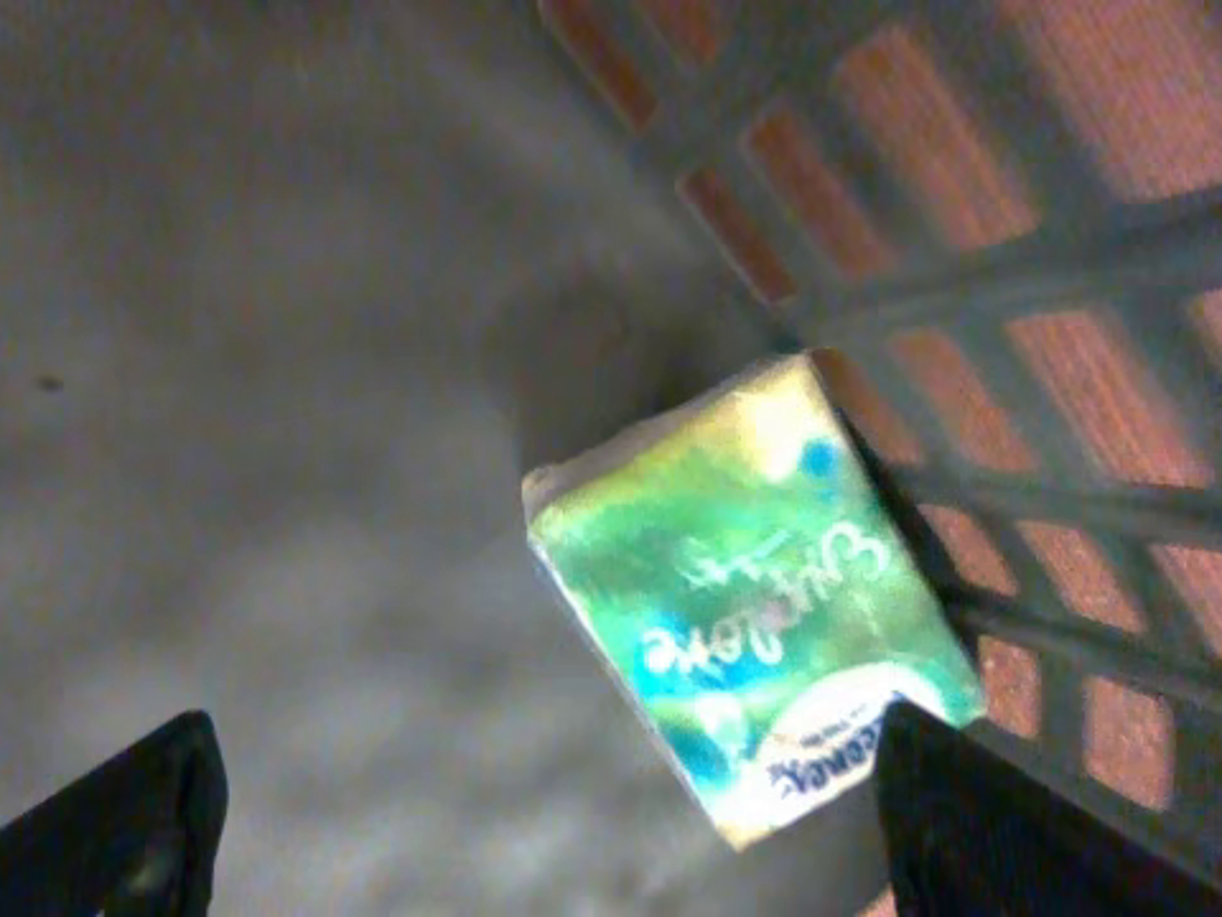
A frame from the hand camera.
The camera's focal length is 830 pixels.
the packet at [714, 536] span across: 2.0 inches
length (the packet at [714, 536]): 2.8 inches
